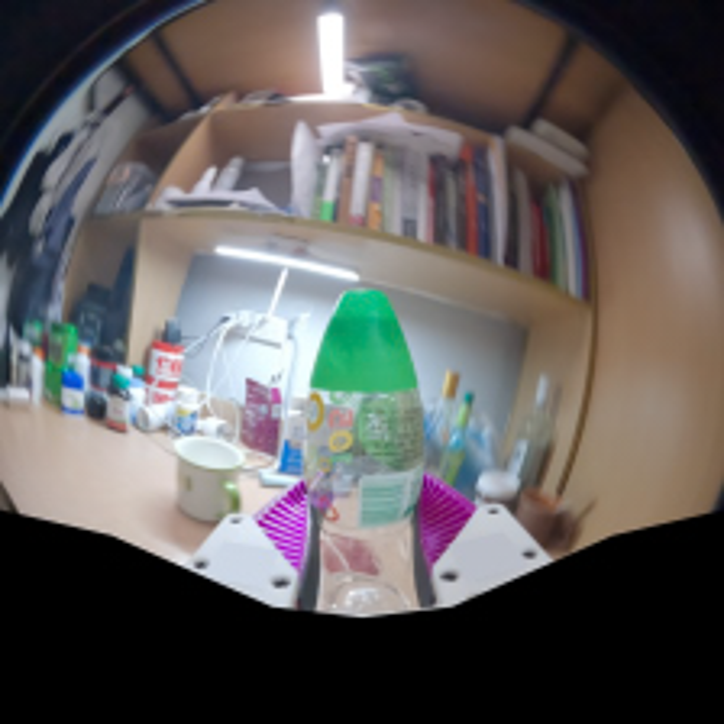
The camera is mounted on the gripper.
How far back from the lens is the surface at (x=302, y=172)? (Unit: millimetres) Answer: 465
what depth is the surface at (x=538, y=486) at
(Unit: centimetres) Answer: 46.1
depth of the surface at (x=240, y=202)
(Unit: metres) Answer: 0.338
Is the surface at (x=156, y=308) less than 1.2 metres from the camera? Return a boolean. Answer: True
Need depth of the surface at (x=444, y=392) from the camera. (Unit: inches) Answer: 19.4
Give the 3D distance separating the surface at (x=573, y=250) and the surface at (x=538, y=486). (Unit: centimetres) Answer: 49.6
